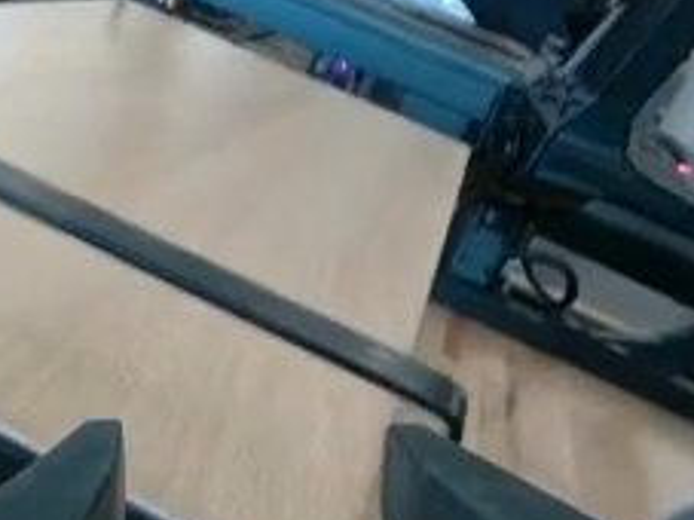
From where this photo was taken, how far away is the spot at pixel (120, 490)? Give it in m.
0.090 meters

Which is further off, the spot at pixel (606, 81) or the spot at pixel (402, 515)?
the spot at pixel (606, 81)

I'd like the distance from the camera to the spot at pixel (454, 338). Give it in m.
0.705 meters

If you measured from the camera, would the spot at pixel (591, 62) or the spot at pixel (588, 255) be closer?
the spot at pixel (591, 62)

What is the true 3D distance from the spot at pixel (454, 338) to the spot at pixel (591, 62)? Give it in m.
0.204 meters

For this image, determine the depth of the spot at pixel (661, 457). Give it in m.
0.660 meters

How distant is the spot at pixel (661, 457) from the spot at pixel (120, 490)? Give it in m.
0.618 meters

